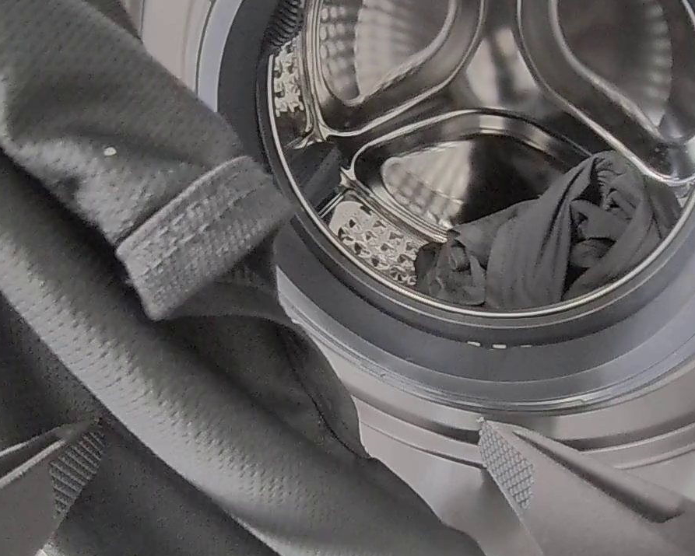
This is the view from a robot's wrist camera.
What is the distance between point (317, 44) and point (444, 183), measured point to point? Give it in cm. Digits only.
25.1
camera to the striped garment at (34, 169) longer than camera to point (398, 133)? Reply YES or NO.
striped garment not visible
